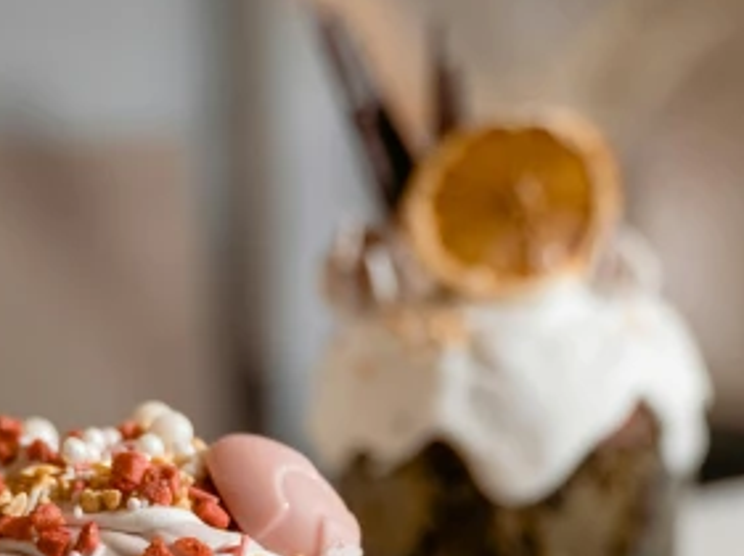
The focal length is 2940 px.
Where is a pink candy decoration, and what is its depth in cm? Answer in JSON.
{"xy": [279, 499], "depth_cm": 48.1}
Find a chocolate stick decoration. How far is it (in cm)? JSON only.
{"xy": [366, 109], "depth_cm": 59.5}
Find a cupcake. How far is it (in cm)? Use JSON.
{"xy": [507, 446], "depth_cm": 57.2}
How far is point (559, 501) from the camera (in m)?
0.58
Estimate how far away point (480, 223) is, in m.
0.59
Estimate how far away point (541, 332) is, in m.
0.58
